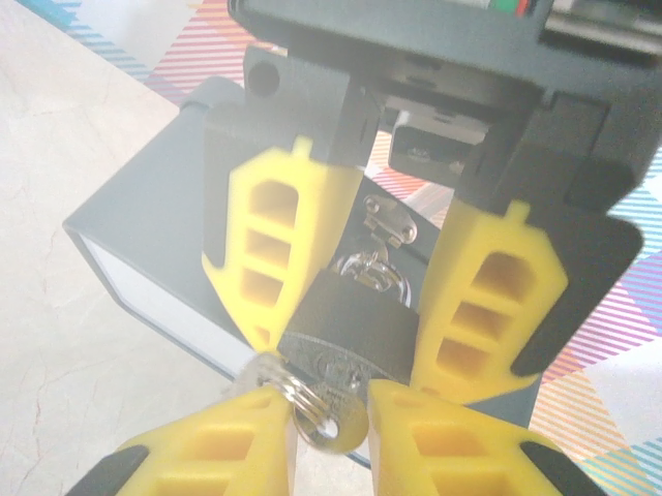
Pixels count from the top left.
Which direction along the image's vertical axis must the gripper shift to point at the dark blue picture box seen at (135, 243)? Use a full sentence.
Aiming the end effector at the dark blue picture box seen at (135, 243) requires, in the camera image, a move up.
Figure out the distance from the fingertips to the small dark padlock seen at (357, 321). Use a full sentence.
The Euclidean distance from the gripper fingertips to the small dark padlock seen at (357, 321) is 1.9 cm.
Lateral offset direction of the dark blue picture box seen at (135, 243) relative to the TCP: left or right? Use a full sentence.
To reach the dark blue picture box seen at (135, 243), the hand has to go left.
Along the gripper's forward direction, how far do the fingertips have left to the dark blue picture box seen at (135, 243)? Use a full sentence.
Measured along the approach axis, the fingertips are short of the dark blue picture box seen at (135, 243) by 4.1 cm.
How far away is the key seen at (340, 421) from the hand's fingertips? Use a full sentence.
The distance from the fingertips to the key seen at (340, 421) is 0.5 cm.
